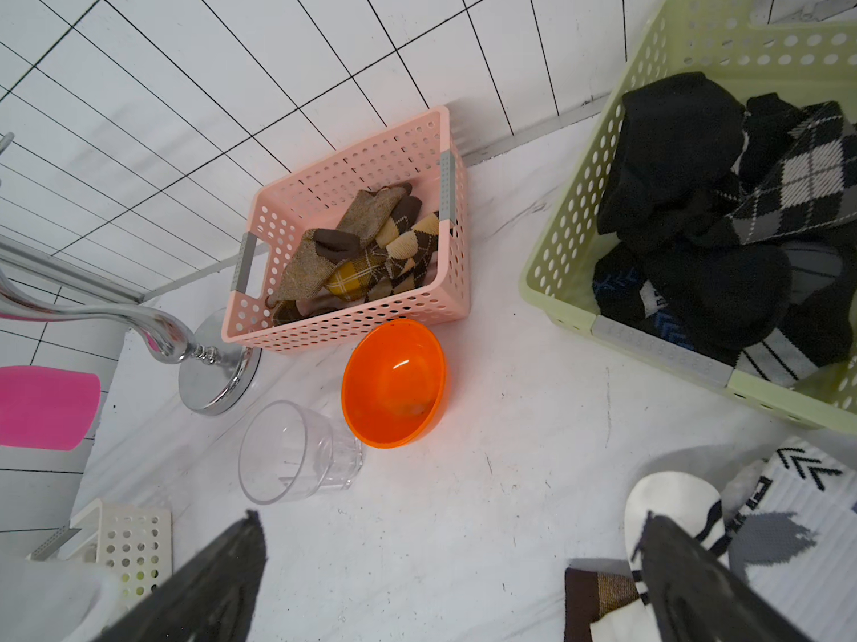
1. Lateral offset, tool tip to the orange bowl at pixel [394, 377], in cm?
Left: 6 centimeters.
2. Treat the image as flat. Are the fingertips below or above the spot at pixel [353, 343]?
Below.
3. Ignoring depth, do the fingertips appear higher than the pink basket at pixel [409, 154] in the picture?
No.
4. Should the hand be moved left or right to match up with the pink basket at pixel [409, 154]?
Left.
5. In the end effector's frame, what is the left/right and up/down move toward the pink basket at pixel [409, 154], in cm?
Left: 5 centimeters, up: 5 centimeters.
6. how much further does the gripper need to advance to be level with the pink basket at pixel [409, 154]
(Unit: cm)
43 centimeters.
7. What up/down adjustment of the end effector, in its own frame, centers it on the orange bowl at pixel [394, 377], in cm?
Down: 14 centimeters.
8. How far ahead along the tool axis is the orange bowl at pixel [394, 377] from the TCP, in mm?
265 millimeters.
